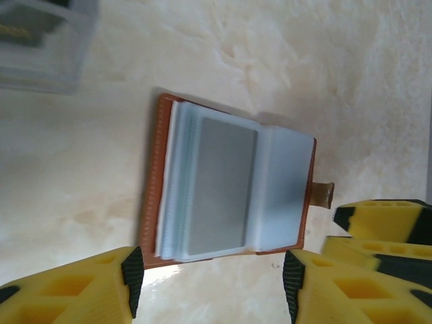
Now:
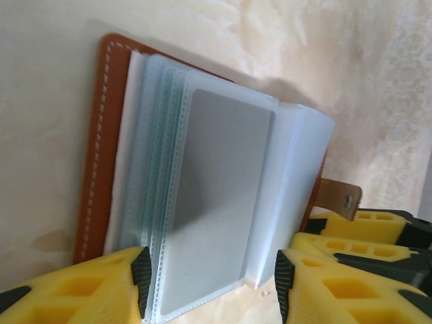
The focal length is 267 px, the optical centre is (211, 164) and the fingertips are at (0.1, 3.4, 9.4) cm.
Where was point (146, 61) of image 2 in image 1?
[179, 106]
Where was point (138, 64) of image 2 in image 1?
[175, 108]
